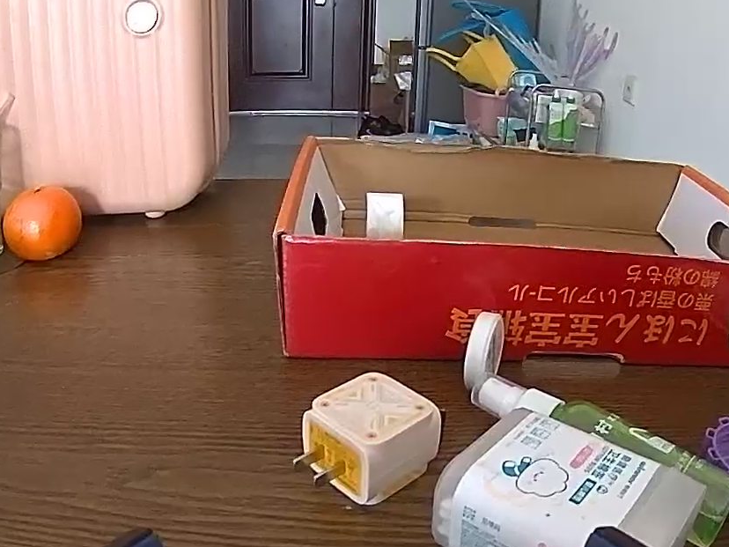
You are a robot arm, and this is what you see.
Query: To bring the red cardboard box seen at (x=547, y=302) to the tape roll, is the motion to the right or to the left in the image?
Result: left
Query: camera frame: the location of the pink suitcase seen at (x=63, y=75) relative to the cream plug adapter seen at (x=369, y=434), as left/right, up/down, forward/back distances? Use meters.
Result: left by 0.249 m, up by 0.264 m, forward by 0.198 m
Query: Does the cream plug adapter measure more than 0.03 m in width? (Y/N)
Result: Y
Query: Which way, closer to the camera or farther from it, must the tape roll be carried to arrive at the cream plug adapter?
Result: closer
Query: To get the red cardboard box seen at (x=547, y=302) onto the tape roll, is the required image direction down or up?
Result: up
